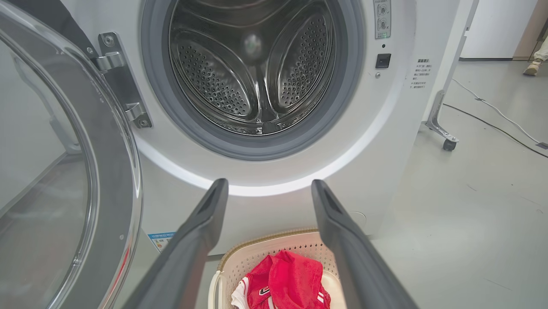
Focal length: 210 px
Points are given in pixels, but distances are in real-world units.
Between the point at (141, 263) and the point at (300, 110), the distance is 56.2 centimeters.
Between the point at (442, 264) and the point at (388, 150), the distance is 36.6 centimeters.
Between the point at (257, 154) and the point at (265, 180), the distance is 6.5 centimeters.
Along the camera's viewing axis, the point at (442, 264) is 51.4 centimeters out.
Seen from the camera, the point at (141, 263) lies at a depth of 54.4 centimeters.
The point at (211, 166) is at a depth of 39.8 centimeters.
